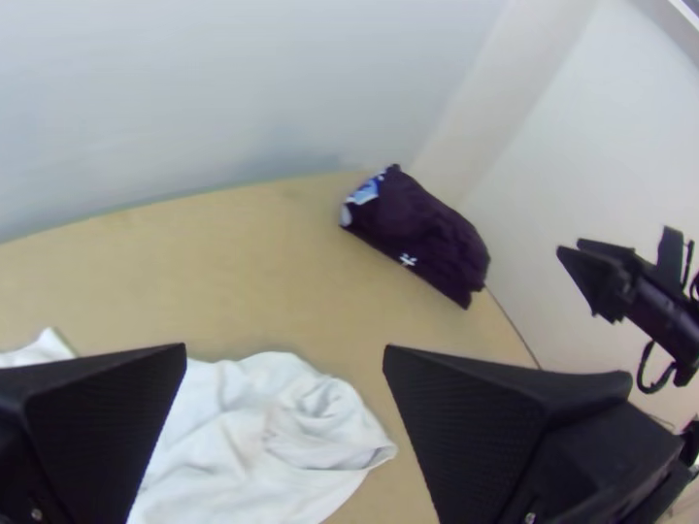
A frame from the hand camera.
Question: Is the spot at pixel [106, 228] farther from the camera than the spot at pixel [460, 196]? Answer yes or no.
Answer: No

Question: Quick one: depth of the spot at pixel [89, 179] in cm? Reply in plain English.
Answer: The spot at pixel [89, 179] sits 37.2 centimeters from the camera.

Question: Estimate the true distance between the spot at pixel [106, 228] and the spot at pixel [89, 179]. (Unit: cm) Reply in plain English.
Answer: The actual distance between the spot at pixel [106, 228] and the spot at pixel [89, 179] is close to 8.3 centimeters.

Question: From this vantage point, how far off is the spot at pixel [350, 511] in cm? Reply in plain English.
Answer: The spot at pixel [350, 511] sits 31.8 centimeters from the camera.

